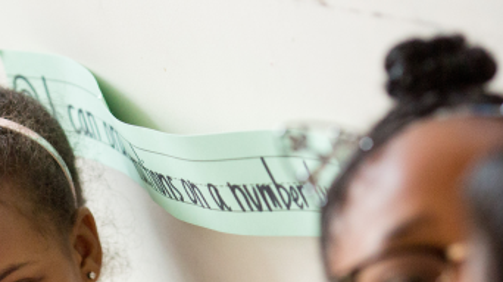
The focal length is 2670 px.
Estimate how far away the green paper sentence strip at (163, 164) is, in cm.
158.1
